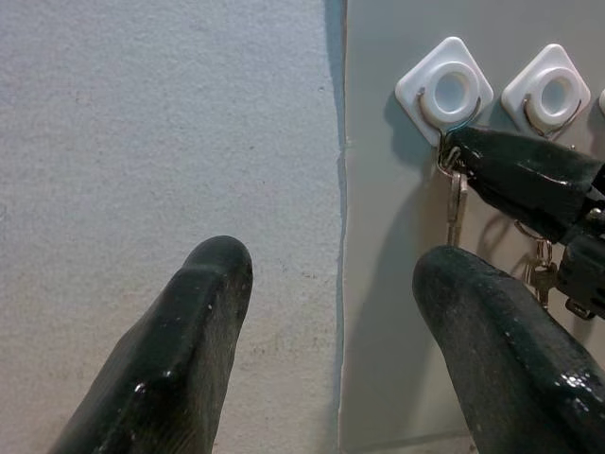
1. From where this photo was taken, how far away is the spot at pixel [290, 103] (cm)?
19.6 centimeters
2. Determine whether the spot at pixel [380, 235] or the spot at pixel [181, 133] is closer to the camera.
The spot at pixel [181, 133]
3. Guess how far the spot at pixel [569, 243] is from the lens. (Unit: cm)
16.9 centimeters
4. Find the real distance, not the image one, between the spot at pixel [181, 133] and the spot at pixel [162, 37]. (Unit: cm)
4.4 centimeters
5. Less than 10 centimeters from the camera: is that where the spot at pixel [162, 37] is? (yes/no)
No
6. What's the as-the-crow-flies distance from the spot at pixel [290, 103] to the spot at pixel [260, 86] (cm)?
1.7 centimeters
